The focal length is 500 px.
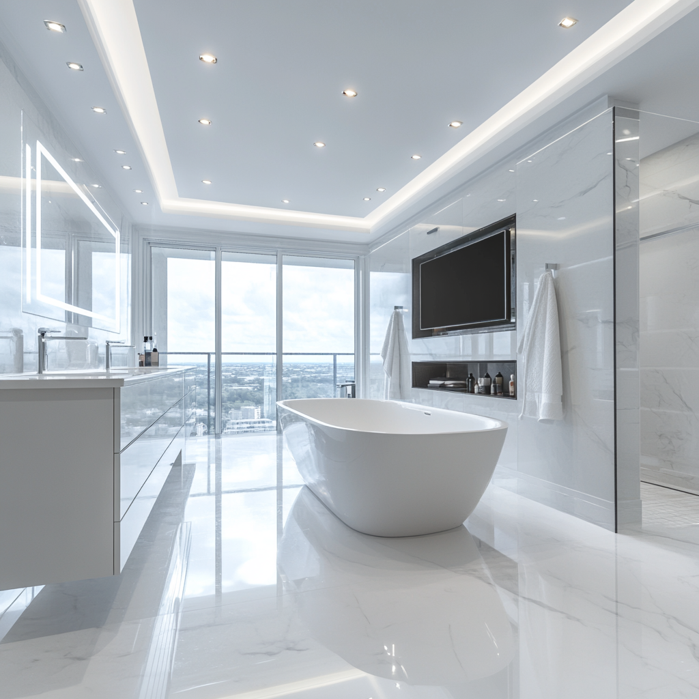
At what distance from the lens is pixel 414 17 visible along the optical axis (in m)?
2.27

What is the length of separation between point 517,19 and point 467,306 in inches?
81.5

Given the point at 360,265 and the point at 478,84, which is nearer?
the point at 478,84

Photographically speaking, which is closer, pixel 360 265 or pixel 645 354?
pixel 645 354

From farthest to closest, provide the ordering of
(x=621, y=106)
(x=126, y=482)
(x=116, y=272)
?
1. (x=116, y=272)
2. (x=621, y=106)
3. (x=126, y=482)

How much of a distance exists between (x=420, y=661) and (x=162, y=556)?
1320mm

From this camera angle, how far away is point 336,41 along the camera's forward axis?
8.07ft

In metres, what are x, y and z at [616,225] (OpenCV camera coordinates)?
(1.38, -0.64, 2.56)

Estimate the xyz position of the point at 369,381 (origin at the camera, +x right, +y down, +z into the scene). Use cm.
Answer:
(24, 38, 596)

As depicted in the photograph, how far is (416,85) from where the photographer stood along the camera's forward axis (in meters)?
2.83

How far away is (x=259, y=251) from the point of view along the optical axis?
5785 millimetres

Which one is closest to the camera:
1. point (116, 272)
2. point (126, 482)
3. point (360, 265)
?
point (126, 482)

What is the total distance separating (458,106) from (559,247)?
1068 millimetres

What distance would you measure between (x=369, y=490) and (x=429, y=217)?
9.96 feet

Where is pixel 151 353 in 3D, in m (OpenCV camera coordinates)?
(-1.61, 0.03, 4.05)

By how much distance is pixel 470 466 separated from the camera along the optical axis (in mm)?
2275

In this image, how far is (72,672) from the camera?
1389 mm

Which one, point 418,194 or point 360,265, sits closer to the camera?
point 418,194

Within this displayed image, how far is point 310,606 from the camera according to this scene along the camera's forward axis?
175 centimetres

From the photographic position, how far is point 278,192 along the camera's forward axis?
4633mm

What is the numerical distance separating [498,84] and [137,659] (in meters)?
3.12

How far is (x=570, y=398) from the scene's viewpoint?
2840mm

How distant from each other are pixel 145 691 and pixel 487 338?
302cm
